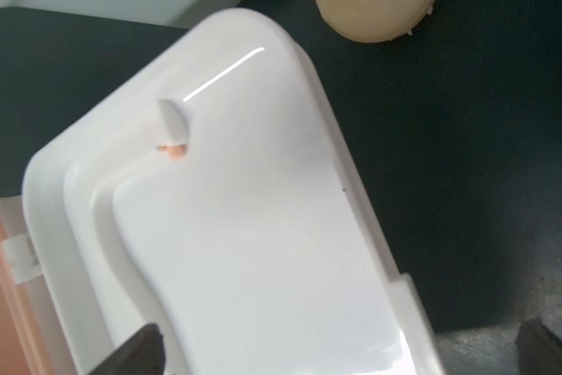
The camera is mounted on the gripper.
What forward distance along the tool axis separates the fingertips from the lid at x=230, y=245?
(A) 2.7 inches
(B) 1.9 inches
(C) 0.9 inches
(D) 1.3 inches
B
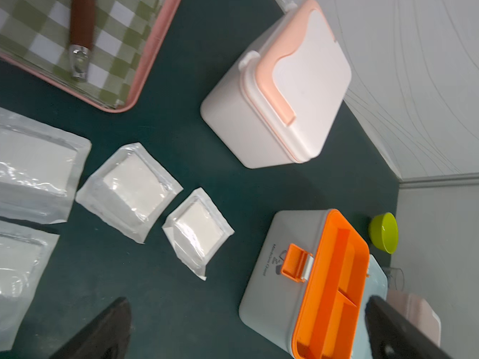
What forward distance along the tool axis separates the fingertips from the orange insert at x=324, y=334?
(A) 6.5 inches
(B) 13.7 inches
A
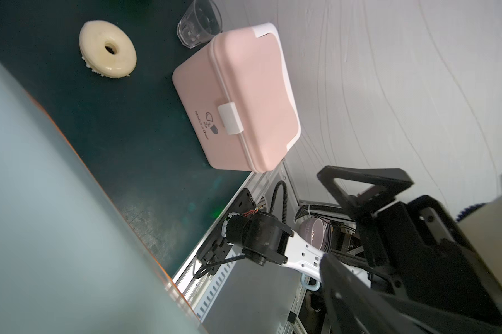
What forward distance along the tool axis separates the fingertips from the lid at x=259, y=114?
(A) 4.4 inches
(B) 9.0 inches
B
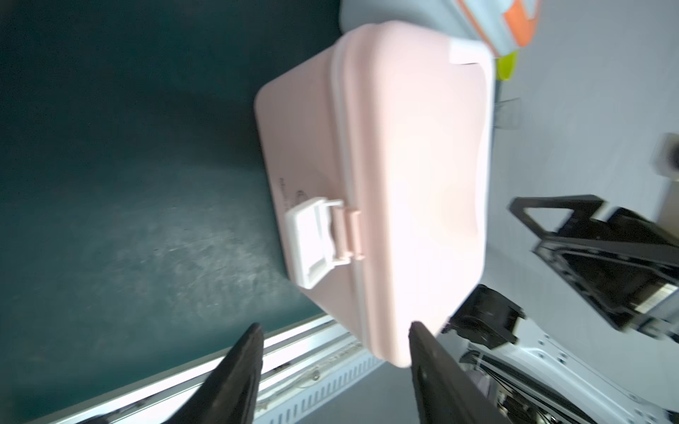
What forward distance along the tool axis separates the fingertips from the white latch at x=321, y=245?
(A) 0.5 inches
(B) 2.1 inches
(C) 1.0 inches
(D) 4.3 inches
B
